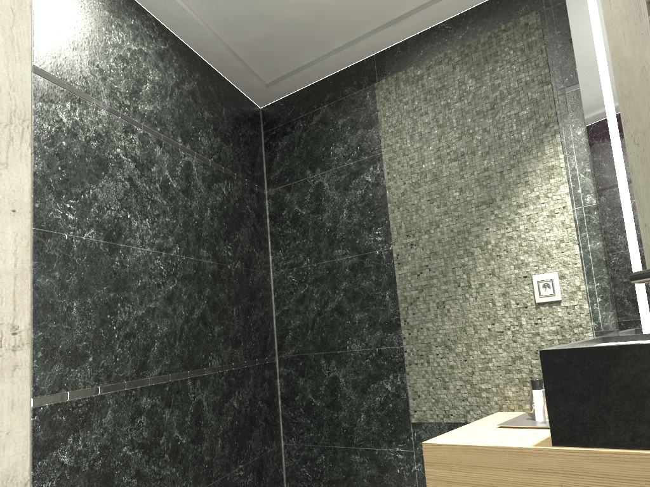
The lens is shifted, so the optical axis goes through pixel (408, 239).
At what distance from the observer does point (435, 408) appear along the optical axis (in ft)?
9.47

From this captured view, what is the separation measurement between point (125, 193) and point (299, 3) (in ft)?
4.16

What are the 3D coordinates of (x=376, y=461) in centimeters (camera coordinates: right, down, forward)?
(-18, 124, 309)

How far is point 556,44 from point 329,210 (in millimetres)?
1626

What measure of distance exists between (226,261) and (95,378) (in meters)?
1.16

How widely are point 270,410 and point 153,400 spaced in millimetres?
1193

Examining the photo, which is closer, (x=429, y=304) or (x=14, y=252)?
(x=14, y=252)

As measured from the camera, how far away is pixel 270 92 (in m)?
3.68

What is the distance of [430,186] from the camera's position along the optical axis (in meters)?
3.00

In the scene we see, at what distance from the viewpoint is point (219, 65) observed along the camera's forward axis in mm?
3256

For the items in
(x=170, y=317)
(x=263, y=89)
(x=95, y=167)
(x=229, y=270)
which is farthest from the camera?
(x=263, y=89)

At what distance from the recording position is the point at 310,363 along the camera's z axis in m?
3.44

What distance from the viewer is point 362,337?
3.21 metres

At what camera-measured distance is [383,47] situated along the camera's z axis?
127 inches

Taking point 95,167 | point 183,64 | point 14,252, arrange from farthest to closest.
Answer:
point 183,64
point 95,167
point 14,252

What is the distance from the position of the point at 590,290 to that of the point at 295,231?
194cm

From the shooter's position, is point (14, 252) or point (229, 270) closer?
point (14, 252)

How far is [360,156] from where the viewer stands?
3314 mm

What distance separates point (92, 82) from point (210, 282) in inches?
44.4

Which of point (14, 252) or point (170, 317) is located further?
point (170, 317)

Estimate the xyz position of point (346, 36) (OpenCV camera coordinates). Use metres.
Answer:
(-0.35, -1.15, 3.14)

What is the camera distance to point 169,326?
2510 mm

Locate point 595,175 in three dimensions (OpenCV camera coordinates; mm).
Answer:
(822, -278, 2430)
